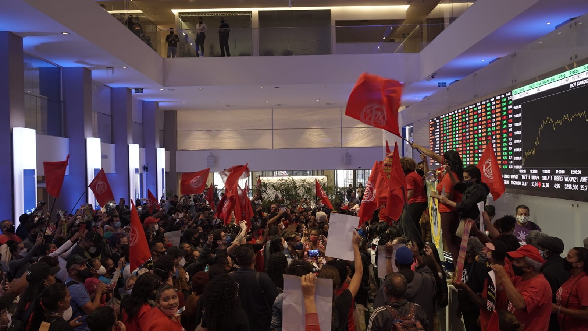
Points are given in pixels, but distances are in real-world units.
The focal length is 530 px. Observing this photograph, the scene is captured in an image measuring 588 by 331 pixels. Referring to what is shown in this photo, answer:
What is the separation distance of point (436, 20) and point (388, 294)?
44.1 ft

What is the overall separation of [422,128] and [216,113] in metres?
13.5

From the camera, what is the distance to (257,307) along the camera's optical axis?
452cm

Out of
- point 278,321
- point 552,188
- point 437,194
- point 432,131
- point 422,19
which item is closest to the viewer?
point 278,321

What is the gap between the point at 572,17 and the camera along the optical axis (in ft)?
32.1

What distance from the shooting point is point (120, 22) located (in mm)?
15031

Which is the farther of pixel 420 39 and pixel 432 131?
pixel 420 39

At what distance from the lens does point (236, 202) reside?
974 centimetres

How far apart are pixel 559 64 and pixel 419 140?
934cm

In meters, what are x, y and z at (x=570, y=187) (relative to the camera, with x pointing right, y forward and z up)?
(3.84, 7.29, -0.31)

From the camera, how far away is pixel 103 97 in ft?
63.4

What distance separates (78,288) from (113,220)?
6545 mm

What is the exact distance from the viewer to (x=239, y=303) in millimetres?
3855

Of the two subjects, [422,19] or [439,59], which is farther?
[422,19]

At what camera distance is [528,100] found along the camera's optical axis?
8680mm

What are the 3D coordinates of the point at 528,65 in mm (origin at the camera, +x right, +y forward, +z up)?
(3934, 8812, 1677)

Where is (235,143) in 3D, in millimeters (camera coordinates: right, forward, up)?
(-3011, 26891, 1129)

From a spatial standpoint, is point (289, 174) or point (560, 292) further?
point (289, 174)

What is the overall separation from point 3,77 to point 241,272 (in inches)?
374

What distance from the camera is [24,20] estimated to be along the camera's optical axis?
35.4 ft

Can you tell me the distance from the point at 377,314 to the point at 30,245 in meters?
6.68

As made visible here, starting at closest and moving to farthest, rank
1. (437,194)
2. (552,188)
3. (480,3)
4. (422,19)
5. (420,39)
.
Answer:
(437,194)
(552,188)
(480,3)
(420,39)
(422,19)

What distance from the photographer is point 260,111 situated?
1067 inches
